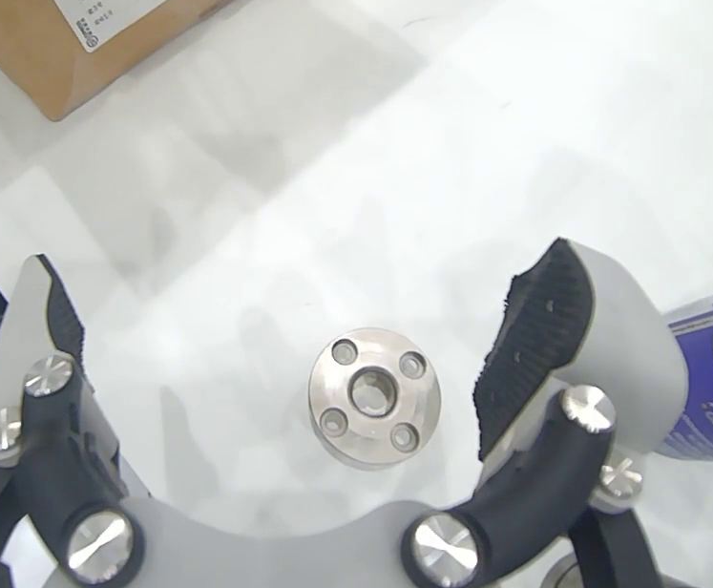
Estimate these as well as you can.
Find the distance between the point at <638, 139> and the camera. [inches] 10.8
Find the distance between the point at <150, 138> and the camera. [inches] 10.1
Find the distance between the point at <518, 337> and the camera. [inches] 4.0
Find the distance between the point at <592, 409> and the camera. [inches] 3.2
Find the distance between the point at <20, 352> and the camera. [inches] 3.3
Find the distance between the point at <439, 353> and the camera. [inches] 9.2
